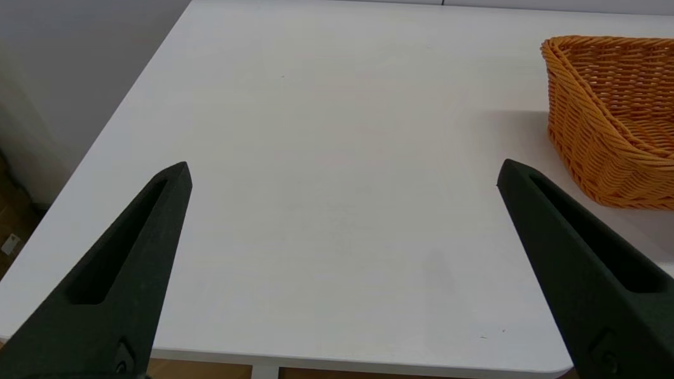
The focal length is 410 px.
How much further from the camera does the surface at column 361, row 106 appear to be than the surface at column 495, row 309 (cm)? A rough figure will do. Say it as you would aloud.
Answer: seventeen centimetres
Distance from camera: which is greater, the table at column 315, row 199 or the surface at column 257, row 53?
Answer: the surface at column 257, row 53
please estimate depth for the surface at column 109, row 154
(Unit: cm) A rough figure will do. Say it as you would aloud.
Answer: thirty-nine centimetres
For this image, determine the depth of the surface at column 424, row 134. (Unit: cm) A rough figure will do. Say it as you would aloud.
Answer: forty-five centimetres
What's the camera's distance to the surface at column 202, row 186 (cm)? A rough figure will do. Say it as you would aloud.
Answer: thirty-seven centimetres
